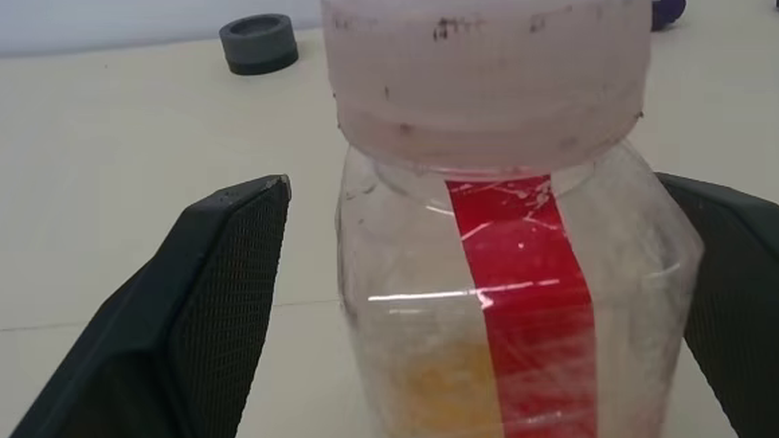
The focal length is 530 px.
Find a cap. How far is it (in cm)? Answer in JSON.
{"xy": [258, 43], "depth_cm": 46.2}
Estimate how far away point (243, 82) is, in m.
0.46
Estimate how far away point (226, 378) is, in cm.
6.8
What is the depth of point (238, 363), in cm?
7.2
